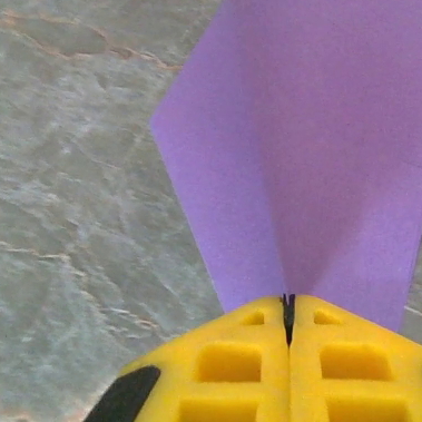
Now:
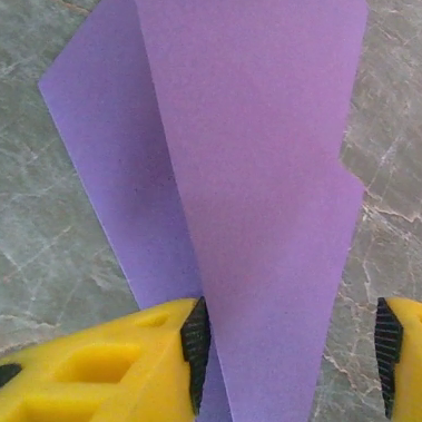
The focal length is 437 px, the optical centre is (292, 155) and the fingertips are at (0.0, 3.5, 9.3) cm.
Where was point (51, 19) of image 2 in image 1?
[162, 84]
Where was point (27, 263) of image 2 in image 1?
[181, 289]
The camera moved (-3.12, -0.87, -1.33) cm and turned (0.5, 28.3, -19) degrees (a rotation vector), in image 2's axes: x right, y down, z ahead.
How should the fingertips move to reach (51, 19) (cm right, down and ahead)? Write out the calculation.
Same point in image 1: (162, 84)
Lens distortion: small
With the camera's turn undone = (162, 84) rotated by (-0.5, -28.3, 19) degrees = (-90, -29)
Shift in x = -90 - 51 = -141 px
Pixels from centre = -90 - 292 = -382 px
Depth = (focal length * move right - pixels from centre * move ahead) / shift = (437 * (-3.12) - (-382) * (-1.33)) / (-141) = (-1363.44 - 508.06) / (-141) = -1871.5 / (-141) = 13.3 cm
Right of the camera = (x - centre x) * depth / focal length = (51 - 292) * 13.3 / 437 = -7.3 cm
Down from the camera = (y - centre y) * depth / focal length = (19 - 155) * 13.3 / 437 = -4.1 cm
Offset = (right, down, depth) - fingertips = (-7.3, -4.1, 13.3) - (0.0, 3.5, 9.3) = (-7.3, -7.6, 4.0) cm
Between the fingers? no
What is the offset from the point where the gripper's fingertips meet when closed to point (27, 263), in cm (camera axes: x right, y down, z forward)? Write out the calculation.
Same point in image 1: (181, 289)
Lens distortion: small
With the camera's turn undone = (181, 289) rotated by (-0.5, -28.3, 19) degrees = (-166, 237)
Shift in x = -166 - 27 = -193 px
Pixels from centre = -166 - 292 = -458 px
Depth = (focal length * move right - pixels from centre * move ahead) / shift = (437 * (-3.12) - (-458) * (-1.33)) / (-193) = (-1363.44 - 609.14) / (-193) = -1972.58 / (-193) = 10.2 cm
Right of the camera = (x - centre x) * depth / focal length = (27 - 292) * 10.2 / 437 = -6.2 cm
Down from the camera = (y - centre y) * depth / focal length = (263 - 155) * 10.2 / 437 = 2.5 cm
Offset = (right, down, depth) - fingertips = (-6.2, 2.5, 10.2) - (0.0, 3.5, 9.3) = (-6.2, -1.0, 0.9) cm
Between the fingers? no
